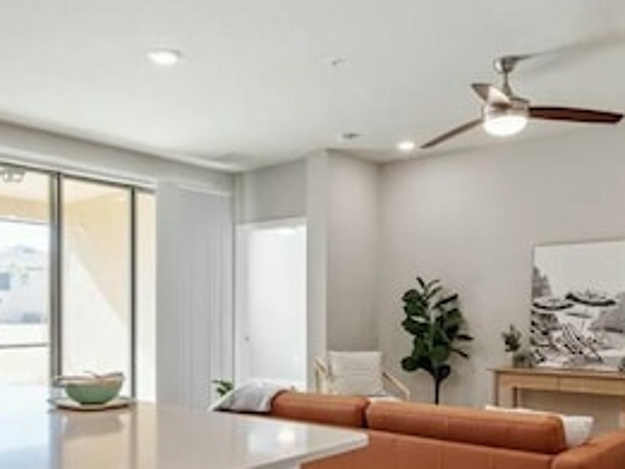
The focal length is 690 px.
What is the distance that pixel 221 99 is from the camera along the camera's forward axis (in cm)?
481

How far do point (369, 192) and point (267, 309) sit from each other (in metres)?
2.12

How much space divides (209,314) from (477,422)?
402cm

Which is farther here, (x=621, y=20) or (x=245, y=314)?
(x=245, y=314)

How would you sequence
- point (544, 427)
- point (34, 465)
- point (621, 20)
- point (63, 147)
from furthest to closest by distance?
point (63, 147), point (621, 20), point (544, 427), point (34, 465)

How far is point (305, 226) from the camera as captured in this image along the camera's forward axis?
670cm

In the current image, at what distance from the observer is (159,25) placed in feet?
11.7

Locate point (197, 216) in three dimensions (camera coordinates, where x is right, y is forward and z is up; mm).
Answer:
(-1162, 6772, 158)

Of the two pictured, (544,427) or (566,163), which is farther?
(566,163)

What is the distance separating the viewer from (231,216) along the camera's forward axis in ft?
23.5

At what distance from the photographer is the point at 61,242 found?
18.6 ft

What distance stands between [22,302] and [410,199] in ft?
12.3

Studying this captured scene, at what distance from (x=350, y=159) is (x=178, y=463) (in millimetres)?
5518

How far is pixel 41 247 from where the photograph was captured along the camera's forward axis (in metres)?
5.62

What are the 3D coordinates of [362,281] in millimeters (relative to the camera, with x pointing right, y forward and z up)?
(448, 6840, -481)

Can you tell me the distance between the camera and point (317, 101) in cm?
499

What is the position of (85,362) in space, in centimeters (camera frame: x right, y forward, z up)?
(-207, 593, -116)

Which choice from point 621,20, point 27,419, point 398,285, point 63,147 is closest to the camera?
point 27,419

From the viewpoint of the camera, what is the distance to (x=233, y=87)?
15.0 ft

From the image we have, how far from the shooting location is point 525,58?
4.29 meters

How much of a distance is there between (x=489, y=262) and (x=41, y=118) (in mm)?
4005

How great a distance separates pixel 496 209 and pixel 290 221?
1867mm

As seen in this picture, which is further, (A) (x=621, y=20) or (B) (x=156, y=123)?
(B) (x=156, y=123)
